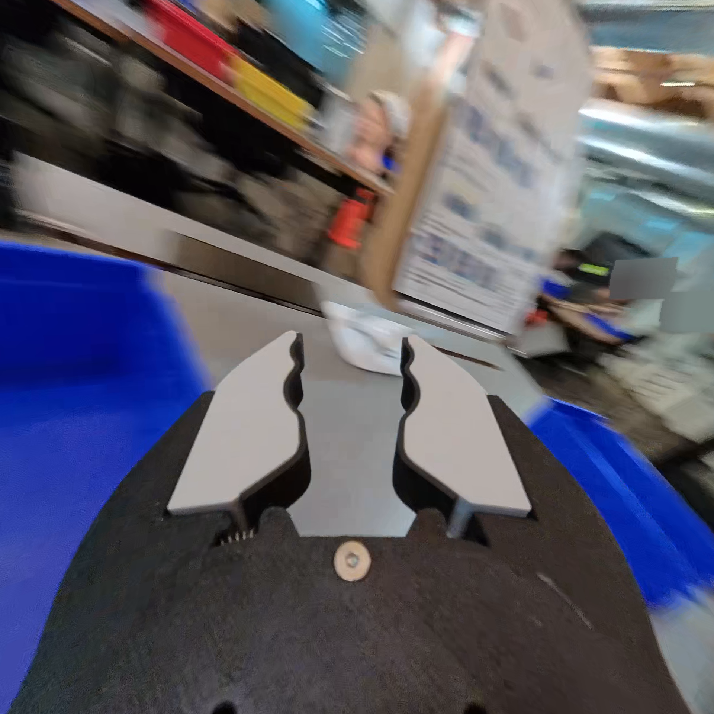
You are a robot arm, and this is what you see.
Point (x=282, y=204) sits 296.1 cm from the camera.
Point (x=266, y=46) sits 183.2 cm from the camera.
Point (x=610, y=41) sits 270.9 cm from the camera.
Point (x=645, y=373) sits 495.4 cm from the camera.
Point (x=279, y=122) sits 131.4 cm from the camera.
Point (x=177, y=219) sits 50.1 cm from the camera.
